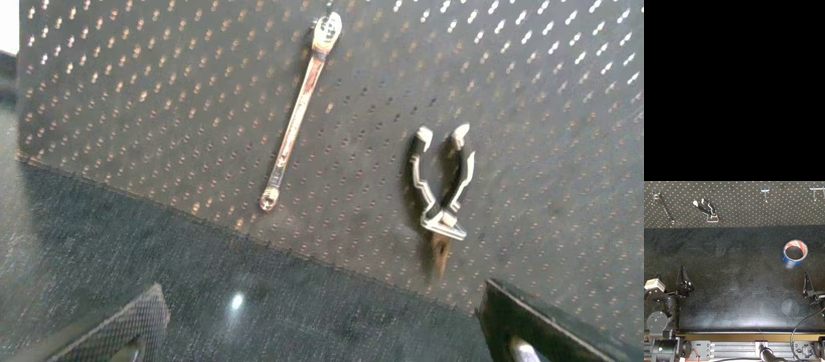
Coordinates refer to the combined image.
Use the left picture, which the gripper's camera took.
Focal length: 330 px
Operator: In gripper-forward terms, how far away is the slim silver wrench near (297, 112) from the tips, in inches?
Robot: about 9.5 in
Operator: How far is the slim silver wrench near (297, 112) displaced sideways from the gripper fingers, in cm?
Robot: 3.3 cm left
